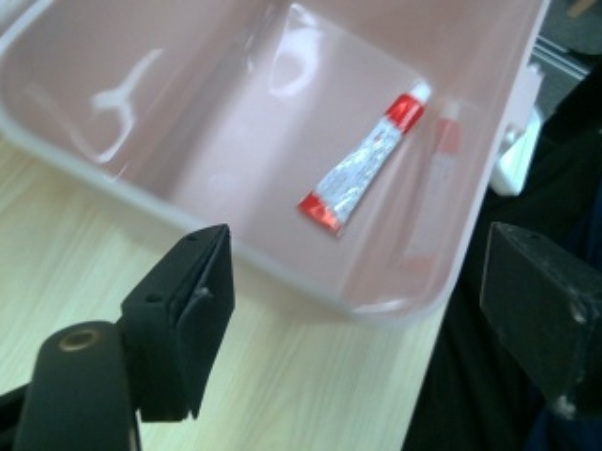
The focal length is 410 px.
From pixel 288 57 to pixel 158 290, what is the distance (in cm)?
25.4

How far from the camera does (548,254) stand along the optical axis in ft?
0.265

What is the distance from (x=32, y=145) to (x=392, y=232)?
0.649ft

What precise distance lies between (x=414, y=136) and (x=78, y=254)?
0.732 feet

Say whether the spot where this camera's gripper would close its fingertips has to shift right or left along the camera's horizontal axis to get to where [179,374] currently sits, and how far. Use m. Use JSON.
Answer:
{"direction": "left", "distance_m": 0.036}

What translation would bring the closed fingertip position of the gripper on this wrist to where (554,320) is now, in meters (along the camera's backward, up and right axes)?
(0.040, -0.010, 0.032)

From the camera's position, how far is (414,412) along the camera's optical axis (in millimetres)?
330

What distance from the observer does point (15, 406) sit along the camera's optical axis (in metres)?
0.062

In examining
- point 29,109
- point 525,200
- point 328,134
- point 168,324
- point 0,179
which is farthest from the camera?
point 525,200

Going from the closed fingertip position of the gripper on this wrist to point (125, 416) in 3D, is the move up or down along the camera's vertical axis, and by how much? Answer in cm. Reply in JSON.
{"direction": "down", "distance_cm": 1.6}

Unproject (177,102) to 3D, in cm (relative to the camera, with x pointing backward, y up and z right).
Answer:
(-26.2, 7.8, -7.8)

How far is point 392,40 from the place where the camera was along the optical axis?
296mm

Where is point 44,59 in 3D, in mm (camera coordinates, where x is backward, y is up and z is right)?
(-144, 57, -88)

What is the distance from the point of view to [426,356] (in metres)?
0.256

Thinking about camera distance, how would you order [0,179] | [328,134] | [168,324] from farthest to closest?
[328,134]
[0,179]
[168,324]

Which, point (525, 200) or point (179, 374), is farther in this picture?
point (525, 200)

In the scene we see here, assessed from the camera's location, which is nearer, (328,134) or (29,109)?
(29,109)

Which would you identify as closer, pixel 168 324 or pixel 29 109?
pixel 168 324

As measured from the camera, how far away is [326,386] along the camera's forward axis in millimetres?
240

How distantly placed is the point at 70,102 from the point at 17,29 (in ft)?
0.154

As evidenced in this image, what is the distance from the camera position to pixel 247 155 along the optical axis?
26.4 cm

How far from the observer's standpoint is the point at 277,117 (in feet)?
0.903

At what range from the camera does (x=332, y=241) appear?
10.24 inches

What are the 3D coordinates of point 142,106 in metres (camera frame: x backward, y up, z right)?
(-0.249, 0.072, -0.095)

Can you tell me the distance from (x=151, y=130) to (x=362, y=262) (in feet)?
0.504

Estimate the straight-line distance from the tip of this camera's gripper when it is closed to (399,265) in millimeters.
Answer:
149

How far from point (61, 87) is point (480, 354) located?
0.347 metres
